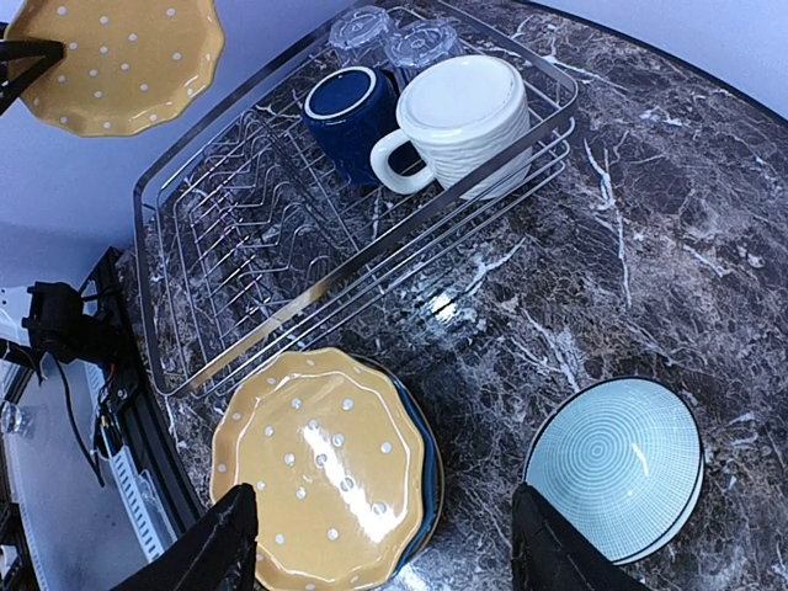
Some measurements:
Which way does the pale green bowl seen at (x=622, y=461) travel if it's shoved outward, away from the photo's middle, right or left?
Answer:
right
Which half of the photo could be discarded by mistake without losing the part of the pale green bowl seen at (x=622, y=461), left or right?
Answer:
left
